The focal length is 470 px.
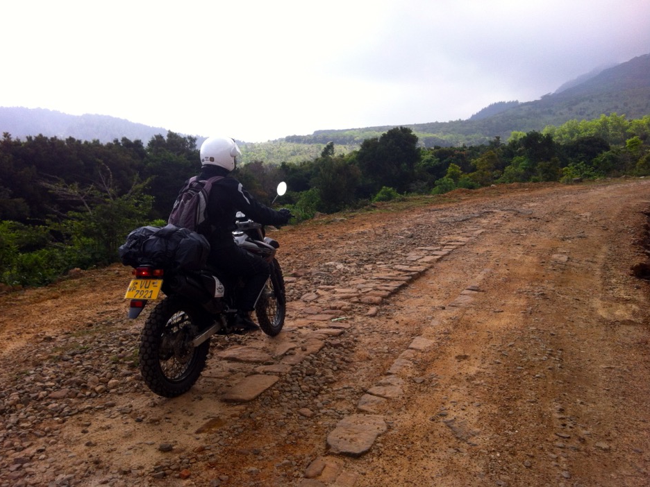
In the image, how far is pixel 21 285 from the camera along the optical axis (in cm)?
742

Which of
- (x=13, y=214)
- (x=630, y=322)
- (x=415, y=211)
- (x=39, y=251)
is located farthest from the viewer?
(x=13, y=214)

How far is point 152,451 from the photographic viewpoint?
268 cm

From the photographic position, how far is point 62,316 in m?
5.46

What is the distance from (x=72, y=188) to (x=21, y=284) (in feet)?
21.8

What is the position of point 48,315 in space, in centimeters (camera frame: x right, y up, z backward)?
(-331, -86, -557)

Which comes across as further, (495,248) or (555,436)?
(495,248)

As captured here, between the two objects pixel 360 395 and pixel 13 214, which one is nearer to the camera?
pixel 360 395

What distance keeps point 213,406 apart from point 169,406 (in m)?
0.31

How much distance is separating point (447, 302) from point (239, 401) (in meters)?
2.83

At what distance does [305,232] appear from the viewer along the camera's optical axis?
35.1 ft

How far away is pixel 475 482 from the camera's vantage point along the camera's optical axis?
2348 mm

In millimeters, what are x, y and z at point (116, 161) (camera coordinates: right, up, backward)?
(-11445, 4477, -25517)

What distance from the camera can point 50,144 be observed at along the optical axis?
23517mm

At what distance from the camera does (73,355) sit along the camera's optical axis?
13.4 ft

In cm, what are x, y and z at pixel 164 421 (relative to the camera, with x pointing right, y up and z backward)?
(-104, -115, -300)

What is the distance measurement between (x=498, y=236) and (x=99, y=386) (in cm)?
707

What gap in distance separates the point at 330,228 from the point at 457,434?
828cm

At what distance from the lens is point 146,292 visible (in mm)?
2996

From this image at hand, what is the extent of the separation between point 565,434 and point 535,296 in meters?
2.77

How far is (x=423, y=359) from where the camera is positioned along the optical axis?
3.82m

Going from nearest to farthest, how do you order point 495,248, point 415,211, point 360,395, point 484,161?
point 360,395 → point 495,248 → point 415,211 → point 484,161
